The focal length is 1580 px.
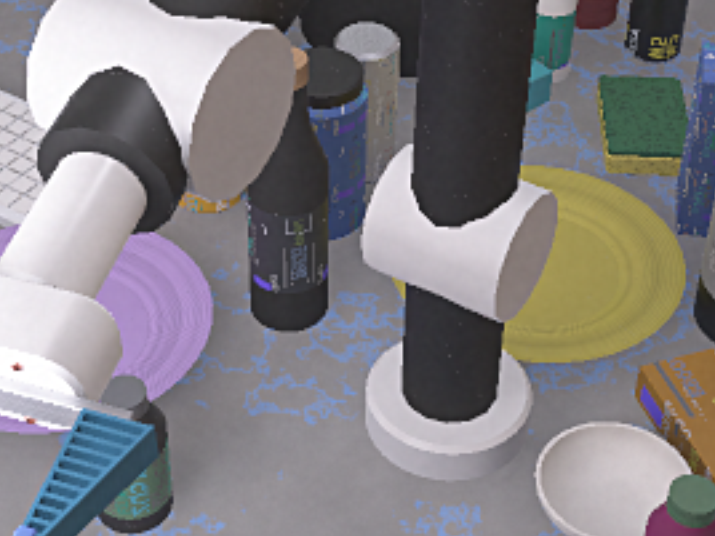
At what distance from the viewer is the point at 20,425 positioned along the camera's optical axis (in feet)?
3.651

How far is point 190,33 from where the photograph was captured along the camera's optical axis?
727 millimetres

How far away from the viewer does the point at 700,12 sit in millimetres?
1557

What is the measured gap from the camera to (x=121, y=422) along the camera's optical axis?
2.068ft

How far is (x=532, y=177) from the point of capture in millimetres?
1334

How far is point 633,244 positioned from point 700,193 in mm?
67

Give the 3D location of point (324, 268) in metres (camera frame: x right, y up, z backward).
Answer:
(-0.025, 0.000, -1.189)

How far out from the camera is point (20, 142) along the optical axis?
1353mm

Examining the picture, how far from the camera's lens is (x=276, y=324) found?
120.7 centimetres

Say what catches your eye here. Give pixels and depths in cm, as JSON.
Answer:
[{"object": "bottle", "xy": [292, 222], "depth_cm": 113.8}]

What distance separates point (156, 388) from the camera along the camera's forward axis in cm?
114.1

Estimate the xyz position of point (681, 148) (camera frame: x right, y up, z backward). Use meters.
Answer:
(0.277, 0.102, -1.347)

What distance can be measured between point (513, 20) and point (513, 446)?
342 millimetres
